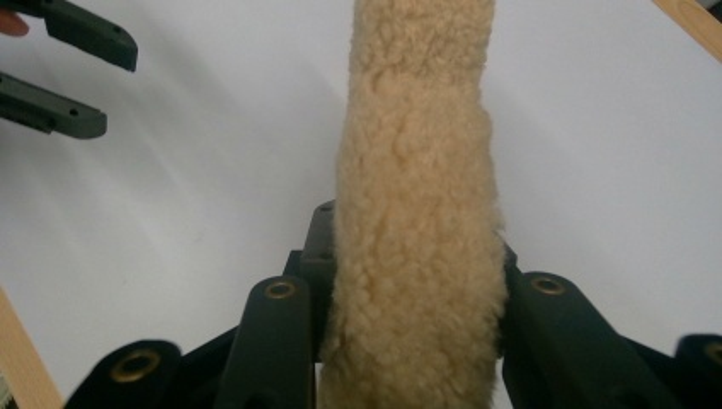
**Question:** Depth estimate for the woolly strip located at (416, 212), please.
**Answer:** 7.5 centimetres

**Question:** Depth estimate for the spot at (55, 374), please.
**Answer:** 21.6 centimetres

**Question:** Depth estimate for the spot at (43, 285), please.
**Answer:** 22.7 centimetres

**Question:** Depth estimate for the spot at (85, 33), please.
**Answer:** 18.3 centimetres

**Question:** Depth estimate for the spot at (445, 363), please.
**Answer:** 7.0 centimetres

